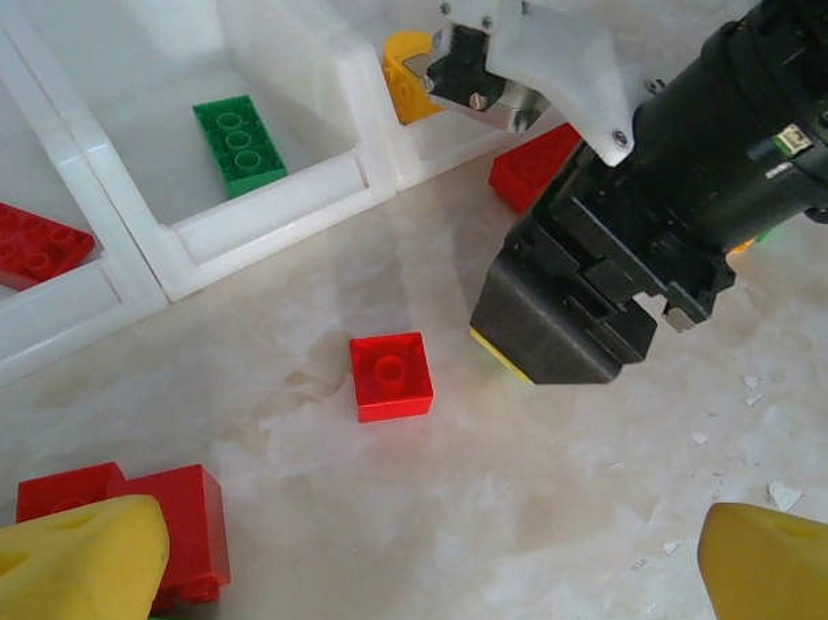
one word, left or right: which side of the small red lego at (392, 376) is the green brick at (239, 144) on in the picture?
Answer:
left
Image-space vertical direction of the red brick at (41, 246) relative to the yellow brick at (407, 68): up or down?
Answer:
down
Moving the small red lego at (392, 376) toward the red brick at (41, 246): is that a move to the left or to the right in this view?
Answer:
left
